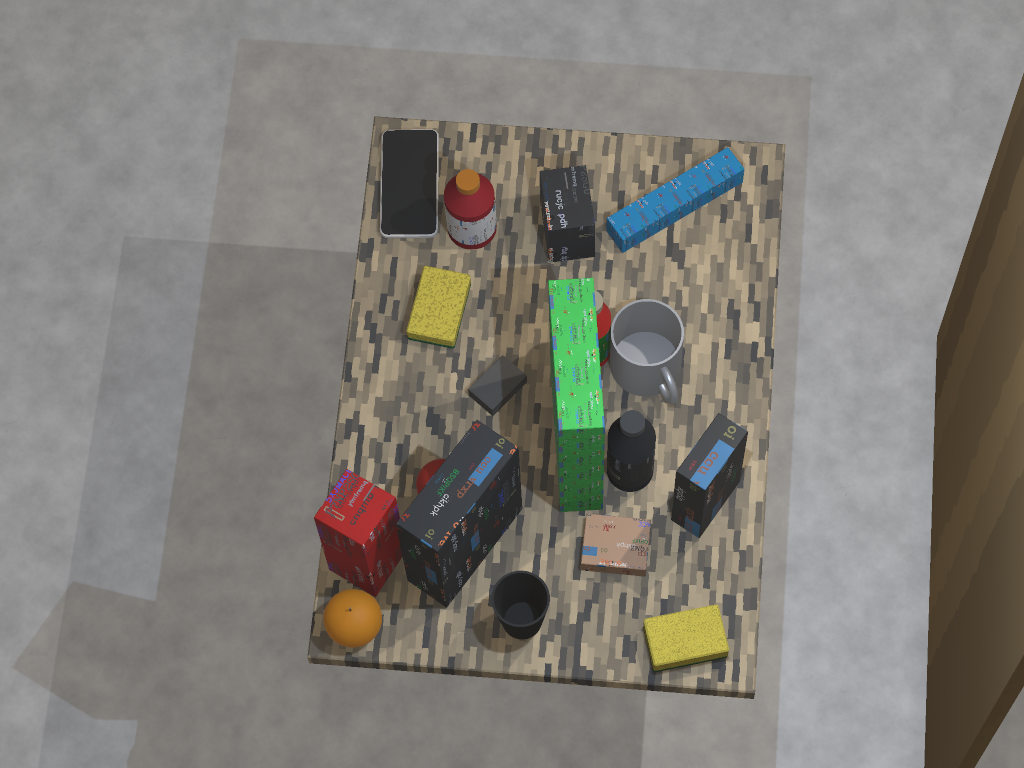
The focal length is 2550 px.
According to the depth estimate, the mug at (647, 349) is 10.7 feet from the camera.
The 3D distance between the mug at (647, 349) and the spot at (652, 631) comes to 1.3 feet.
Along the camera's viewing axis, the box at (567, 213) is 10.6 feet out.
